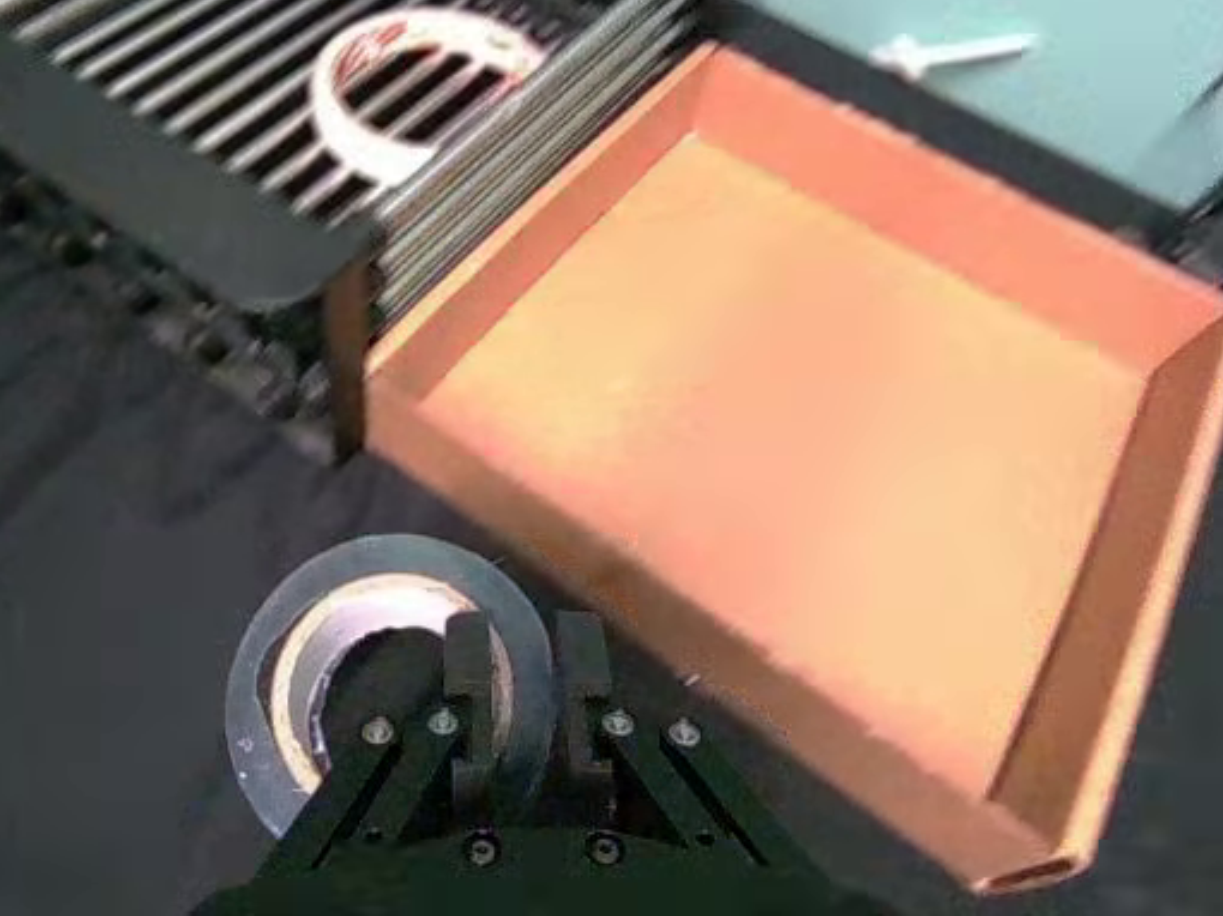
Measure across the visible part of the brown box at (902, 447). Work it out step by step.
Actual size ≈ 20.3 cm
Opposite edges: (549, 188), (1162, 638)
Apparent size = sqrt((1162 - 549)^2 + (638 - 188)^2) = 760 px
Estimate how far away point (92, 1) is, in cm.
36.5
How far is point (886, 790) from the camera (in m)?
0.222
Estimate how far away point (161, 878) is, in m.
0.213
